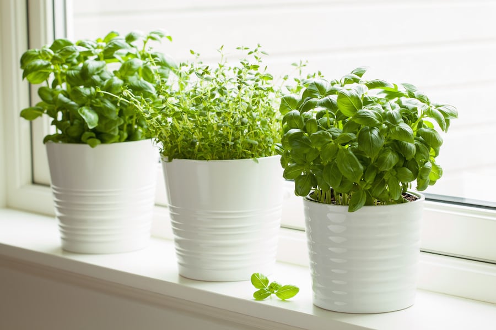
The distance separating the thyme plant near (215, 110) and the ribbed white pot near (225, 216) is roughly 12 cm.
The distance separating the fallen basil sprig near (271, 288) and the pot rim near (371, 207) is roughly 17 cm.
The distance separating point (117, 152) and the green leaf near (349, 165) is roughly 40 cm.
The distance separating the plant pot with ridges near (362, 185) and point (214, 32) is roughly 47 cm.
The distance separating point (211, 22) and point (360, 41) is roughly 25 cm.
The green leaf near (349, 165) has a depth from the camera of 90 cm.
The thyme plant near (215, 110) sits 103 cm from the camera.
